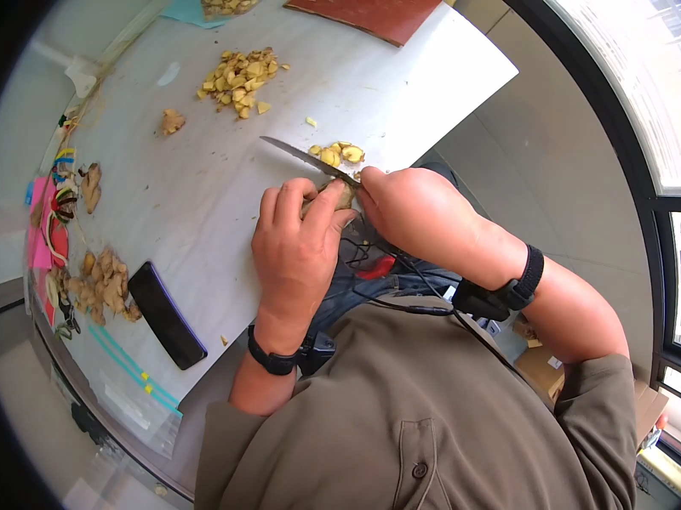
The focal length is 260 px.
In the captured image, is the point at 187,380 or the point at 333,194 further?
the point at 187,380

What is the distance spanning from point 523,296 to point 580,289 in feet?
0.238

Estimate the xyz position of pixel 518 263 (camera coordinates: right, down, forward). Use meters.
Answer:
(0.161, 0.008, 0.198)

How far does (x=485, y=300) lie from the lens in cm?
24.0

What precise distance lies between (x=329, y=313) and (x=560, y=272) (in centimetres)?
41.3

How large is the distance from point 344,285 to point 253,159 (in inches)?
12.99

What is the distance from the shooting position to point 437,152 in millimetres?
995

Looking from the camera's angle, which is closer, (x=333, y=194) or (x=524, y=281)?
(x=524, y=281)

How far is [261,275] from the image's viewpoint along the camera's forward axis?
26.8 cm

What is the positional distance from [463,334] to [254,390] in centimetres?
28.2

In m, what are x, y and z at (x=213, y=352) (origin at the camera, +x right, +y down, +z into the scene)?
(-0.188, 0.140, 0.331)

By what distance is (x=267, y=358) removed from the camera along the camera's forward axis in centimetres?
29.0

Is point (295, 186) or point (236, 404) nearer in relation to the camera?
point (295, 186)

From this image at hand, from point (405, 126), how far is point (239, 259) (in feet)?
0.879

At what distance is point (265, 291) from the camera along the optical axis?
272 mm

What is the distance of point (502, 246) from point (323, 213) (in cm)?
16.8

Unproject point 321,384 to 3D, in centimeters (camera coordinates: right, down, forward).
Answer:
(-2.6, 15.3, 28.3)

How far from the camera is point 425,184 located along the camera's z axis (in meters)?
0.231

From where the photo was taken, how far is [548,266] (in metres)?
0.195

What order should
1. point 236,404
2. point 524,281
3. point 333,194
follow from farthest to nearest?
1. point 236,404
2. point 333,194
3. point 524,281

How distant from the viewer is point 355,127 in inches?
11.49

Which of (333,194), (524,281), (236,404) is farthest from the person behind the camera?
(236,404)

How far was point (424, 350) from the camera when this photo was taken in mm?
268
